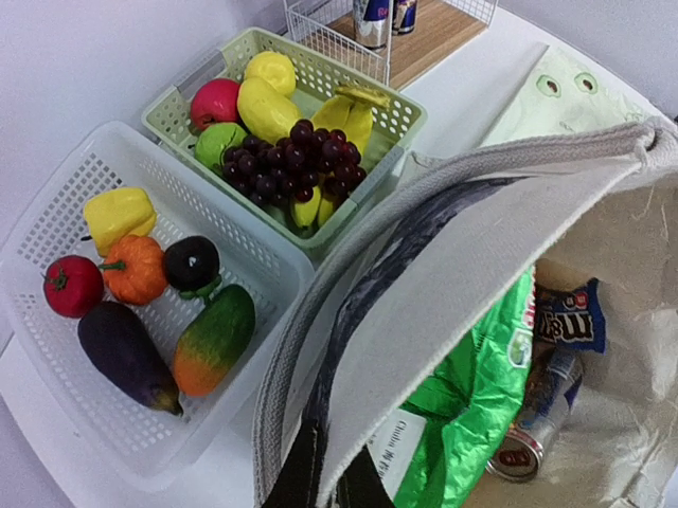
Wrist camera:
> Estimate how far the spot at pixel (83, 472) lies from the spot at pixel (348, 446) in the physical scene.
about 48.8 centimeters
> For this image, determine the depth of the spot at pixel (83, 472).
about 33.0 centimeters
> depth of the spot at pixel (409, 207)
about 13.3 centimeters
